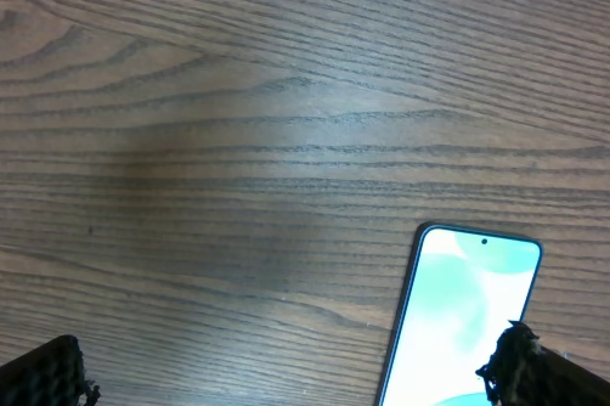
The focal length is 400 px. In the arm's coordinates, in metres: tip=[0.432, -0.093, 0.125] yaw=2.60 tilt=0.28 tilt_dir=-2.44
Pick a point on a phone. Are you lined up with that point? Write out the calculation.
Phone: at (456, 328)
Going straight down, the gripper lands at: (257, 235)
Gap right in the picture: about 0.120 m
Gap up in the picture: about -0.057 m
Picture right, in the arm's axes = (cos(yaw), sin(yaw)) = (cos(2.60), sin(2.60)) = (-0.857, 0.516)
Picture up, in the arm's axes = (-sin(yaw), cos(yaw)) = (-0.516, -0.857)
Move = gap right * picture right + gap up * picture up = 0.120 * (-0.857, 0.516) + (-0.057) * (-0.516, -0.857) = (-0.073, 0.111) m
New position = tip + move = (0.432, -0.093) + (-0.073, 0.111) = (0.359, 0.018) m
Length of the move = sqrt((-0.073)^2 + 0.111^2) = 0.133 m
Lined up (within 0.02 m)? 0.133 >= 0.02, so no
